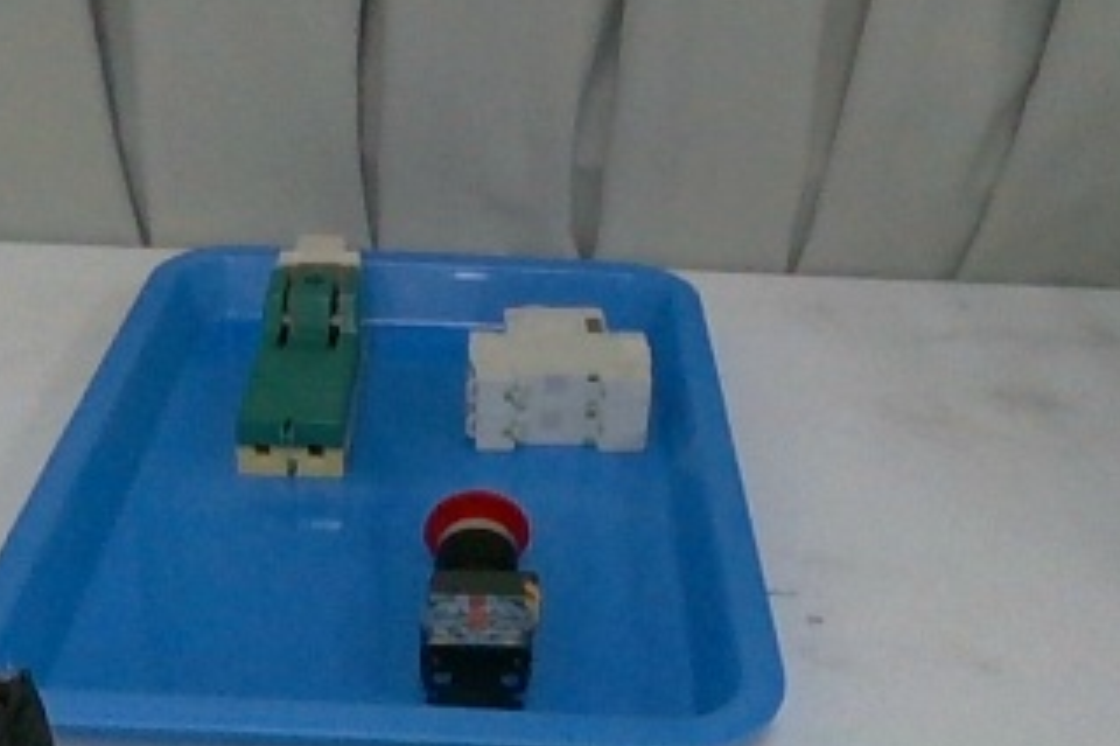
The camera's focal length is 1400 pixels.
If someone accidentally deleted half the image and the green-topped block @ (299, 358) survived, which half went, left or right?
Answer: right
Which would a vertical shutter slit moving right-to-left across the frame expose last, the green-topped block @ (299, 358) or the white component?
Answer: the green-topped block
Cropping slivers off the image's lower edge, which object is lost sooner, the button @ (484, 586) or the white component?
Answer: the button
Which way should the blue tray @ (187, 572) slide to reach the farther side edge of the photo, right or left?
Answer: right
